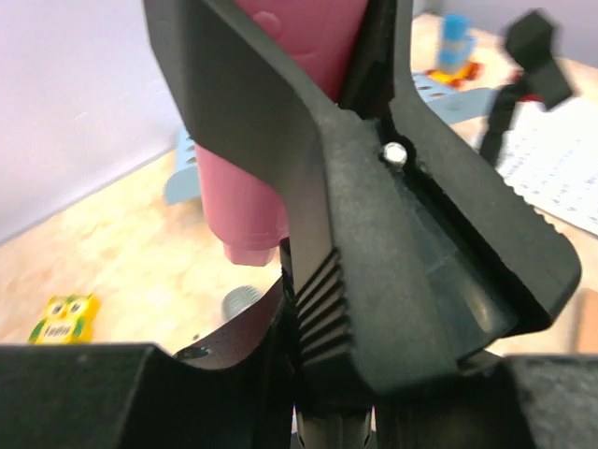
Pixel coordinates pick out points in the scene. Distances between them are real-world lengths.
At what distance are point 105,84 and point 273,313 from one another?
550mm

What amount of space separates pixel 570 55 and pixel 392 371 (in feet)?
2.96

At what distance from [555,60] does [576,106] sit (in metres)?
0.38

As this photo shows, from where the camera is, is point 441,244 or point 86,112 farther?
point 86,112

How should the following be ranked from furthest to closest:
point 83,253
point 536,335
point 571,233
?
point 83,253
point 571,233
point 536,335

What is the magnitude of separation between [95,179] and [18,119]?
12.2 cm

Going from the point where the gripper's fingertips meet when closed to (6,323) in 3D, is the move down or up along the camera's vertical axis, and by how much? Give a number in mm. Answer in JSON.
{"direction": "down", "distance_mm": 87}

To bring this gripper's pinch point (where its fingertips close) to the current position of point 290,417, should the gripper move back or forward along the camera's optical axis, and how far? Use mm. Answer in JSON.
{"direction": "back", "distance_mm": 57}

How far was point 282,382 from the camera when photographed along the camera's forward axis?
81 mm

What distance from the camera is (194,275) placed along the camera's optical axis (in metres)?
0.47

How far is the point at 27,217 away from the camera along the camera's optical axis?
56.8 cm

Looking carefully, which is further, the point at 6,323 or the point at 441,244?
the point at 6,323

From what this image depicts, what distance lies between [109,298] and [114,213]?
135mm

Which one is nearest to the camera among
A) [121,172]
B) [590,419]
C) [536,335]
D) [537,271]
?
[590,419]

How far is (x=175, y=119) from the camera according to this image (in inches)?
25.18

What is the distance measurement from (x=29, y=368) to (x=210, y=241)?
0.47 meters

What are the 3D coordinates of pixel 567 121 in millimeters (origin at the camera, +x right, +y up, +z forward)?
(398, 153, 562)

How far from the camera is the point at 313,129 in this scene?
6.3 cm

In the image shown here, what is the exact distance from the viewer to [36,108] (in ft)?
1.68

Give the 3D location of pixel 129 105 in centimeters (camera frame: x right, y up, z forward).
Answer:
(-23.5, 16.6, 58.2)

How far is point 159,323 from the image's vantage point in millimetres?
434

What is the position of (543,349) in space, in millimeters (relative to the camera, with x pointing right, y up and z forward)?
(231, -118, 360)

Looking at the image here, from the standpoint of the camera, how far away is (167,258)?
0.49 meters

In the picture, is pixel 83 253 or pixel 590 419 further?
pixel 83 253

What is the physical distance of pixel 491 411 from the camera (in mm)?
39

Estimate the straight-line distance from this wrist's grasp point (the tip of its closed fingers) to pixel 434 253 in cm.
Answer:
9.2

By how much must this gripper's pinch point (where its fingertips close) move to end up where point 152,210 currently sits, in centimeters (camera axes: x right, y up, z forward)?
(-20.4, 3.8, 39.9)
